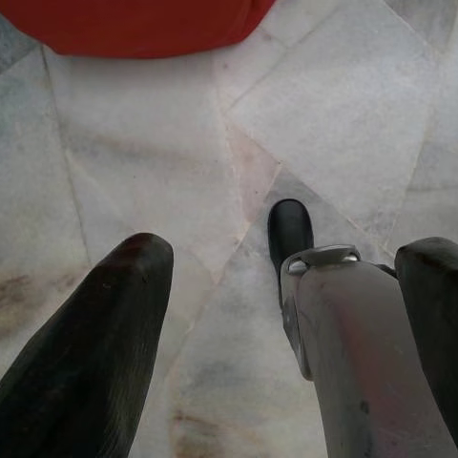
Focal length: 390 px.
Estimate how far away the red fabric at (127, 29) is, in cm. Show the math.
Physical size ~ 32.0 cm
Opposite edges: (19, 29), (253, 29)
Size in the image = 253 - 19 = 234 px
Depth = focal length * physical size / size in the image = 390 * 32.0 / 234 = 53.3 cm
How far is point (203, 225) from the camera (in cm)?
63.6
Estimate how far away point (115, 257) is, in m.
0.083
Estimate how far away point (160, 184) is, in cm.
63.3
